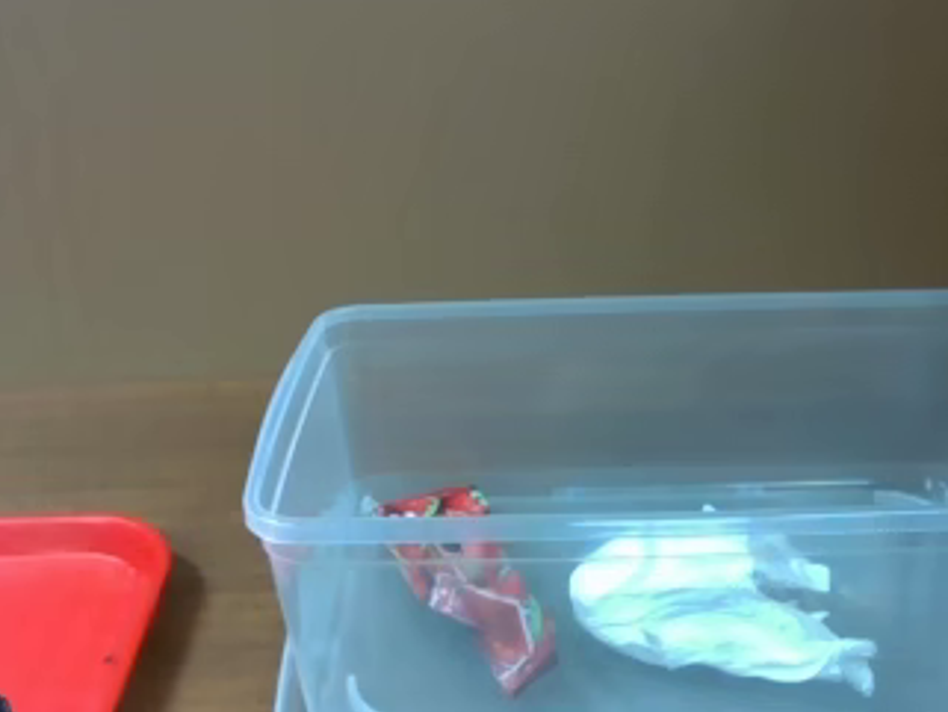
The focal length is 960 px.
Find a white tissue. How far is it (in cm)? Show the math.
Position in the image: (710, 598)
Endpoints: (568, 583), (826, 617)
Size in the image = sqrt((826 - 568)^2 + (617 - 583)^2) = 260 px
Actual size: about 8.6 cm
Depth = focal length * actual size / size in the image = 960 * 8.6 / 260 = 31.8 cm
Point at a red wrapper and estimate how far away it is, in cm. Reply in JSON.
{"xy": [468, 580], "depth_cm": 29.5}
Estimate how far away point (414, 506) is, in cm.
45.3
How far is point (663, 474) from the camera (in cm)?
48.3
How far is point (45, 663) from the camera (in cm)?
38.4
